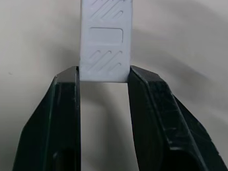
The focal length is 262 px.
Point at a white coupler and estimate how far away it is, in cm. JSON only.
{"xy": [105, 36], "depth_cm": 9.7}
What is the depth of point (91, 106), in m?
0.119
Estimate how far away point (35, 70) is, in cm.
13.7
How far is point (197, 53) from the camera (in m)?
0.165
